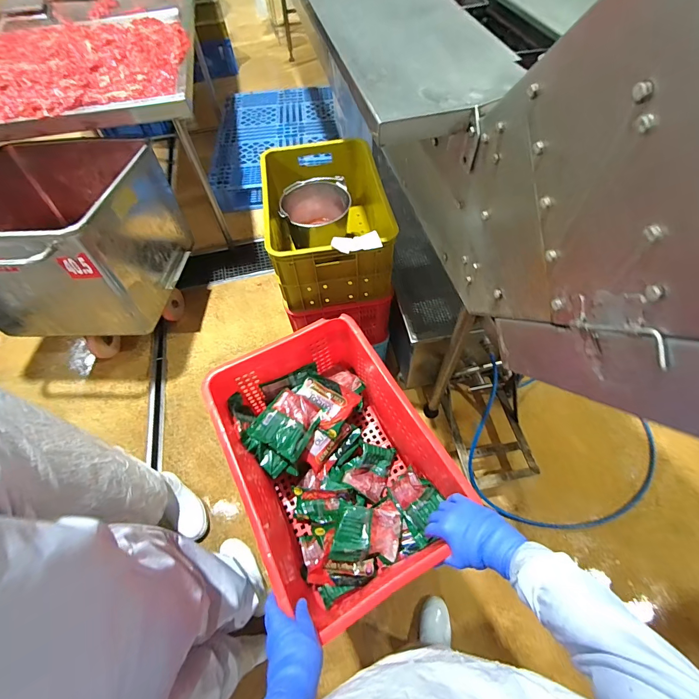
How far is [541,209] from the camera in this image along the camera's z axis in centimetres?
48.1

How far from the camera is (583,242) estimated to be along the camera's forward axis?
0.43m

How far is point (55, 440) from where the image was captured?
827 millimetres

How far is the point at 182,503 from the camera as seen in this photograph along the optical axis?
1.25 m

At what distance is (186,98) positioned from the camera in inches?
51.44

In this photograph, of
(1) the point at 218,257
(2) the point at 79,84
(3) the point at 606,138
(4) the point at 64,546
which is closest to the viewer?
(4) the point at 64,546

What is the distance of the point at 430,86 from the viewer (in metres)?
0.62

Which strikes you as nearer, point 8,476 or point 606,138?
point 606,138

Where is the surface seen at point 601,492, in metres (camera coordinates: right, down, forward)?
(0.911, 0.516, 1.280)

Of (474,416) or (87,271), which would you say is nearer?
(87,271)

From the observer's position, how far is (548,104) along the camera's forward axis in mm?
435

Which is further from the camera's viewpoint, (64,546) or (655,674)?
(64,546)

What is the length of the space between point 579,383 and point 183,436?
141.3 centimetres

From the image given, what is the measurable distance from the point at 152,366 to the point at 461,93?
156.4 centimetres

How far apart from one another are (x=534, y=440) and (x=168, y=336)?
1.64 m

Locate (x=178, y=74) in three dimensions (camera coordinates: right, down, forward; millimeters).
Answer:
(-667, -1070, 1376)

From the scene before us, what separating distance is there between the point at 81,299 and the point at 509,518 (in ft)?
5.46

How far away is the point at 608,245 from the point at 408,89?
0.45 metres

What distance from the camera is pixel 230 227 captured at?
214.3 cm

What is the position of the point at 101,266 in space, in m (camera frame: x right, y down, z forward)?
(-0.808, -0.270, 1.150)

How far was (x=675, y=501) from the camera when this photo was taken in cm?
123.6

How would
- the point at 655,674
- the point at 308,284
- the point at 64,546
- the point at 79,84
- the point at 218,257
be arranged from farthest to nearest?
the point at 218,257 → the point at 79,84 → the point at 308,284 → the point at 64,546 → the point at 655,674

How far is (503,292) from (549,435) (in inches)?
39.64
